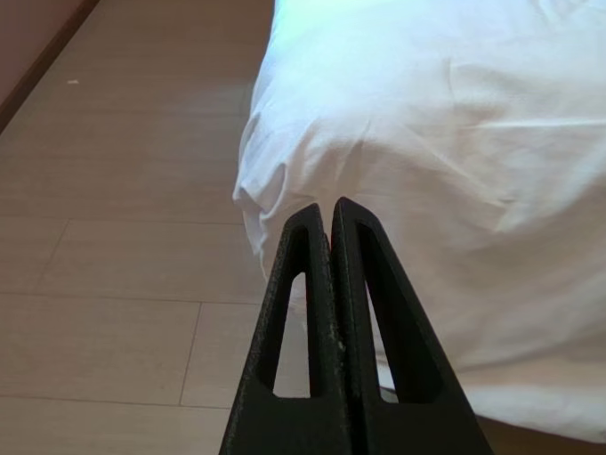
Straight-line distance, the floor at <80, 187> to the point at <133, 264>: 0.266 metres.
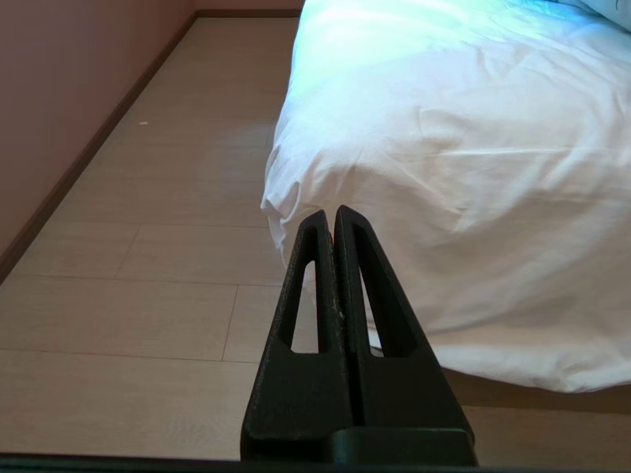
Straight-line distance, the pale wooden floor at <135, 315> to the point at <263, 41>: 1.596 metres.
